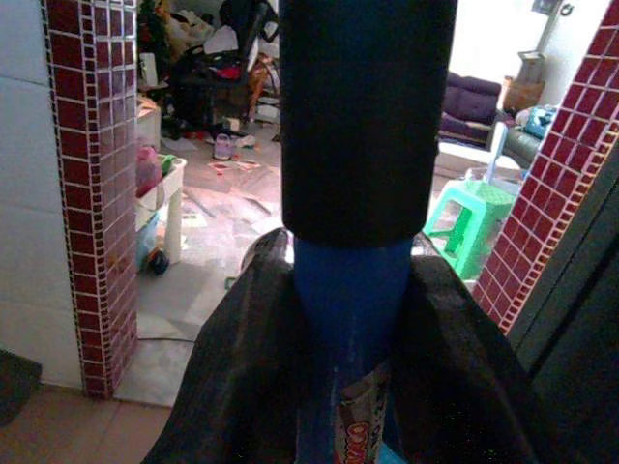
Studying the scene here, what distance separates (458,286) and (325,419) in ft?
0.121

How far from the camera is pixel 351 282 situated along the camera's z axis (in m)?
0.062

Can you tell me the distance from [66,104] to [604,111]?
2.860 feet

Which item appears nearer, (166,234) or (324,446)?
(324,446)

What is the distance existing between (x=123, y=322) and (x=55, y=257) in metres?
0.227

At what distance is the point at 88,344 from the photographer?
32.84 inches

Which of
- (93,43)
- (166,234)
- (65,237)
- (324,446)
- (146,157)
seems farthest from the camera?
(166,234)

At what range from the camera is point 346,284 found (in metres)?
0.062

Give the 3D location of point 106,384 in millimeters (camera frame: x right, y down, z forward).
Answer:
(-460, 356, 884)

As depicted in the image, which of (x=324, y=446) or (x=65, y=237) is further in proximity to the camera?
(x=65, y=237)

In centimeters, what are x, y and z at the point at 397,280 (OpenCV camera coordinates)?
(1.4, 0.9, 6.5)

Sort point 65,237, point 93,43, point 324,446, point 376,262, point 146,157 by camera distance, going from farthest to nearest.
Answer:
point 146,157, point 65,237, point 93,43, point 324,446, point 376,262

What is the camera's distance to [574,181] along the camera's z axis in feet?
2.256

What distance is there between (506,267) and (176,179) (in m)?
0.962

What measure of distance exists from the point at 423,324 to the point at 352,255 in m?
0.017

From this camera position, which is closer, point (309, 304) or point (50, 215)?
point (309, 304)

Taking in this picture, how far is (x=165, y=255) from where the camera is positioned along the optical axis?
53.26 inches

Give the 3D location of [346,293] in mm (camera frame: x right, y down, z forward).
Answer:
(6, 11, 63)

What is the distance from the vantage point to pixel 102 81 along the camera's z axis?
2.065 feet

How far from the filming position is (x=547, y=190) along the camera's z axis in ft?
2.475

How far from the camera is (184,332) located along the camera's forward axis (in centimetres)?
113.5

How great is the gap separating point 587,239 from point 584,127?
0.641 feet

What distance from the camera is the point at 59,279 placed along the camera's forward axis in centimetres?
77.4
